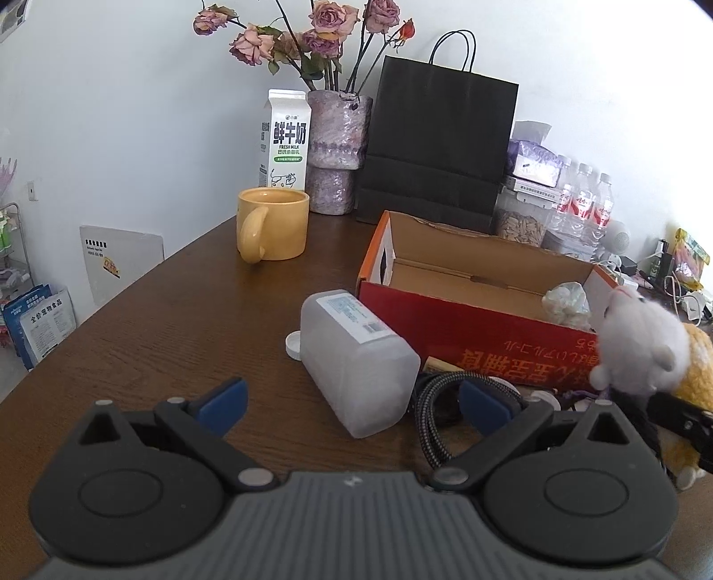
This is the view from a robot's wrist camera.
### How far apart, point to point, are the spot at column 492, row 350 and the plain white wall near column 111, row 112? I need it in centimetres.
110.1

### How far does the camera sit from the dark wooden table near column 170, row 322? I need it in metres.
0.277

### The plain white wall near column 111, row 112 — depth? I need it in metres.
0.671

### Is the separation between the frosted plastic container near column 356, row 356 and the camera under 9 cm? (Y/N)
N

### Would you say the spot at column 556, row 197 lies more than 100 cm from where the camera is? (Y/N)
N

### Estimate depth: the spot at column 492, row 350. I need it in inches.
9.5

